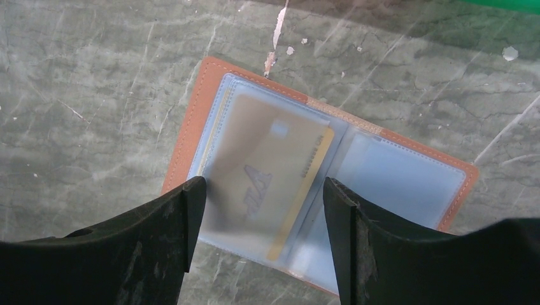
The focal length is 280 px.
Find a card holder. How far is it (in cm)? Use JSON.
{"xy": [267, 140], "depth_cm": 15.5}
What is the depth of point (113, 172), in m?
0.17
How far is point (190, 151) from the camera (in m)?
0.16
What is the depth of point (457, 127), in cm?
14.9
